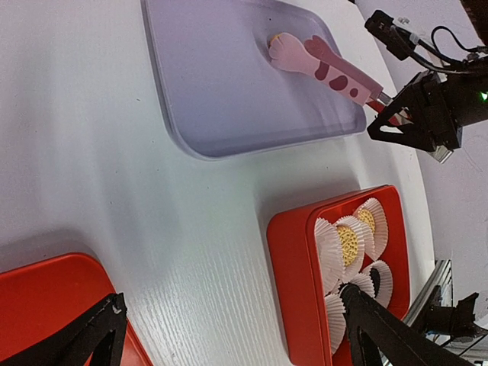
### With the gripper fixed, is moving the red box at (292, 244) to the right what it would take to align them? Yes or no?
no

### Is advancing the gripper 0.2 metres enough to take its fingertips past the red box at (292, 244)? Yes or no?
yes

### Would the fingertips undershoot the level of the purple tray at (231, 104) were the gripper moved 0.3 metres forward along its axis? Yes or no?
no

